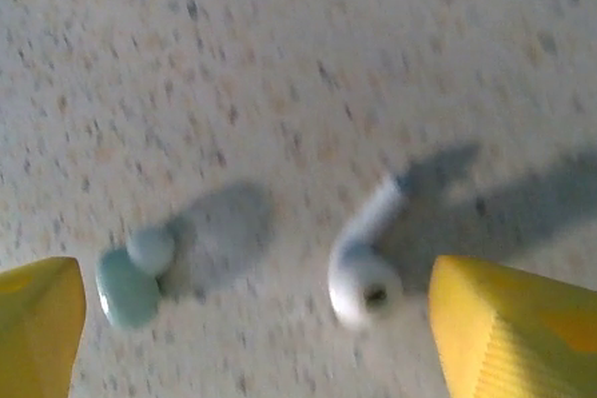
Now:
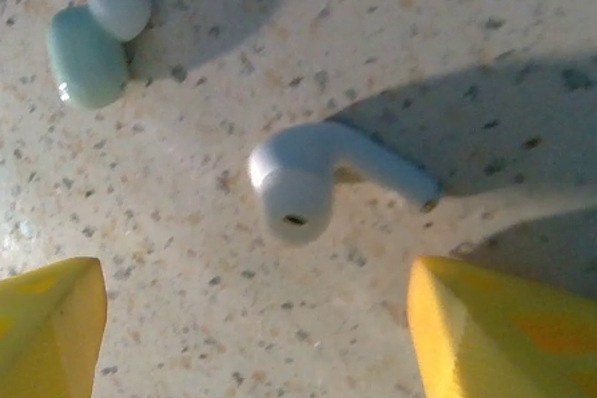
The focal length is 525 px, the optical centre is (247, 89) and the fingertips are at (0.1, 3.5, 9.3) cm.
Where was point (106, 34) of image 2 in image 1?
[141, 272]
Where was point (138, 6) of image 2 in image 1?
[164, 247]
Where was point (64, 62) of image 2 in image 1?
[109, 290]
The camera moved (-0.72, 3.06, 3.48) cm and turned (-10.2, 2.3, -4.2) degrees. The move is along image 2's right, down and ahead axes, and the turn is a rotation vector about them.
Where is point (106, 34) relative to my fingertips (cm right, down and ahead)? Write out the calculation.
Same point in image 1: (141, 272)
Lens distortion: small
With the camera's turn undone = (141, 272) rotated by (10.2, -2.3, 4.2) degrees = (115, 165)
Parallax in y = 165 - 34 = 131 px
Pixels from centre = 165 - 89 = 76 px
Depth = (focal length · move down - pixels from centre · move ahead) / parallax = (525 · 3.06 - 76 · 3.48) / 131 = (1606.5 - 264.48) / 131 = 1342.02 / 131 = 10.2 cm
Right of the camera = (x - centre x) · depth / focal length = (106 - 247) · 10.2 / 525 = -2.7 cm
Down from the camera = (y - centre y) · depth / focal length = (34 - 89) · 10.2 / 525 = -1.1 cm
Offset = (right, down, depth) - fingertips = (-2.7, -1.1, 10.2) - (0.1, 3.5, 9.3) = (-2.8, -4.6, 0.9) cm
Between the fingers? no
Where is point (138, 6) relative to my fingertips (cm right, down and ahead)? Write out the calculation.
Same point in image 1: (164, 247)
Lens distortion: small
With the camera's turn undone = (164, 247) rotated by (10.2, -2.3, 4.2) degrees = (138, 143)
Parallax in y = 143 - 6 = 137 px
Pixels from centre = 143 - 89 = 54 px
Depth = (focal length · move down - pixels from centre · move ahead) / parallax = (525 · 3.06 - 54 · 3.48) / 137 = (1606.5 - 187.92) / 137 = 1418.58 / 137 = 10.4 cm
Right of the camera = (x - centre x) · depth / focal length = (138 - 247) · 10.4 / 525 = -2.2 cm
Down from the camera = (y - centre y) · depth / focal length = (6 - 89) · 10.4 / 525 = -1.6 cm
Offset = (right, down, depth) - fingertips = (-2.2, -1.6, 10.4) - (0.1, 3.5, 9.3) = (-2.3, -5.1, 1.1) cm
Between the fingers? no
